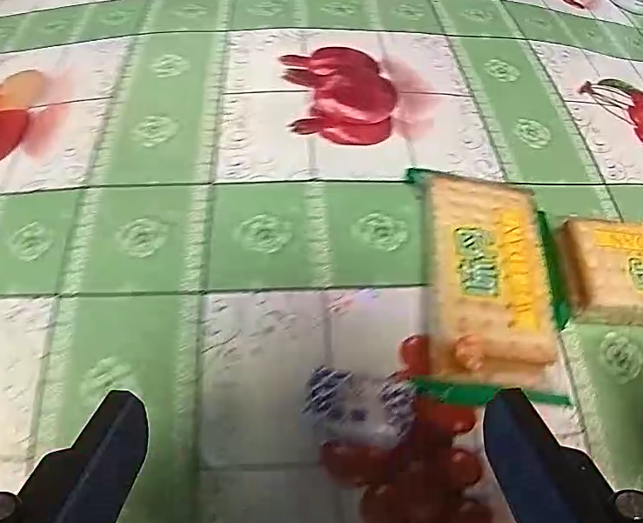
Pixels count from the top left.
I'd like the distance from the camera to the small blue-and-white wrapped snack at column 355, row 411. A rough figure will do. 16 centimetres
Please estimate how far the small blue-and-white wrapped snack at column 355, row 411 lies from the worktop at column 185, row 241. A rough figure will do. 10 centimetres
How far does the worktop at column 185, row 241 lie from the point of view of this shot? A rough figure will do. 22 centimetres
